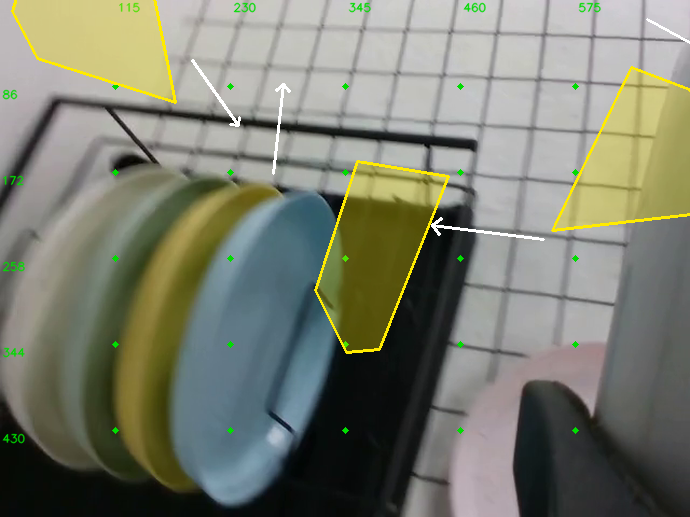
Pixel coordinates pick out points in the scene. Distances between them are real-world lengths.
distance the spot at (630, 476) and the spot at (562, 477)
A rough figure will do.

1 cm.

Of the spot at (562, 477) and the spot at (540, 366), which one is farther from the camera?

The spot at (540, 366).

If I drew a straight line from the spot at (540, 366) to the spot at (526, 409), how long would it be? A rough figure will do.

36 cm.

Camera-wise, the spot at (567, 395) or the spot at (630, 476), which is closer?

The spot at (630, 476).

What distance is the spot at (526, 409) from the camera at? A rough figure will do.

11 cm.

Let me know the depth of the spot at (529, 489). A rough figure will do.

10 cm.

